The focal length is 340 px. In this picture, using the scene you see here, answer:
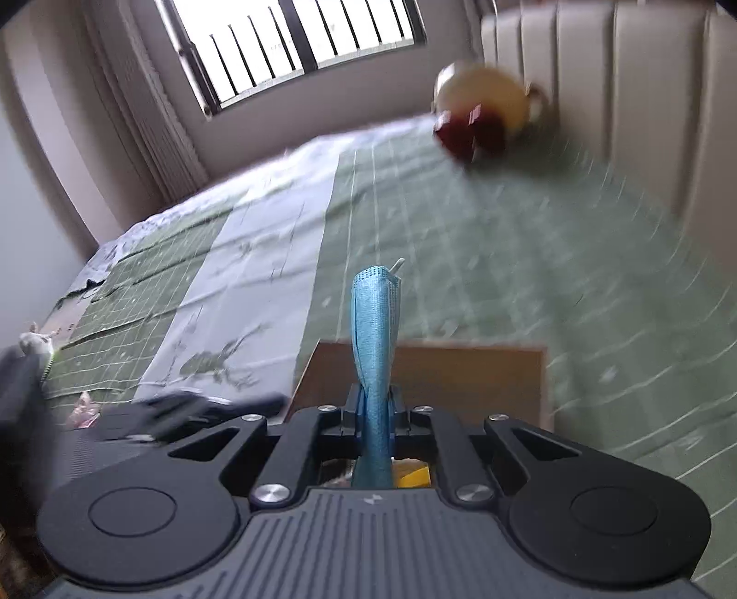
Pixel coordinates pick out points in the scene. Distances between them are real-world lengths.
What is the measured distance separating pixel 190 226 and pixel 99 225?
3.775 ft

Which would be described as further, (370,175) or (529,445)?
(370,175)

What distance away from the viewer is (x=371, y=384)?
0.383 feet

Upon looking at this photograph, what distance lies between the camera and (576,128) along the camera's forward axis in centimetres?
49.2

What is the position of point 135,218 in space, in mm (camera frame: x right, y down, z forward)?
(-1514, -602, 1755)

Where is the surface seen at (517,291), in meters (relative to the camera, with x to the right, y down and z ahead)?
(0.164, -0.024, 0.364)

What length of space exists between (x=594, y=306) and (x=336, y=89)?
1.914 meters

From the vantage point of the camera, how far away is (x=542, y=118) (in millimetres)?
614

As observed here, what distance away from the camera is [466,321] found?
1.177ft

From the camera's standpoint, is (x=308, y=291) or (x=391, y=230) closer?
(x=308, y=291)

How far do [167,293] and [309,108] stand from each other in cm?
159.1

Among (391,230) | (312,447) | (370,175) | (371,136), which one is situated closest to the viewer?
(312,447)

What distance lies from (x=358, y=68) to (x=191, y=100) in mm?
1058

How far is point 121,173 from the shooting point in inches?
64.85

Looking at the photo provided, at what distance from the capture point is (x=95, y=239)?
4.581ft

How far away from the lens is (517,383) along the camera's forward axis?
9.80 inches

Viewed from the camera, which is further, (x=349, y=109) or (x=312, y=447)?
(x=349, y=109)

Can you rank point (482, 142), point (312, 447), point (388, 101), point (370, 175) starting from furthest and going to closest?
point (388, 101), point (370, 175), point (482, 142), point (312, 447)

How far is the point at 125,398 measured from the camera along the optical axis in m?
0.441

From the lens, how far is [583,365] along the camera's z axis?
27.5 cm

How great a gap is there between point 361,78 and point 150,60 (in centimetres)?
138.8

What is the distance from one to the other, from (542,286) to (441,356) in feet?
0.582

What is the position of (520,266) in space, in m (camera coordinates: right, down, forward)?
(0.180, -0.057, 0.390)
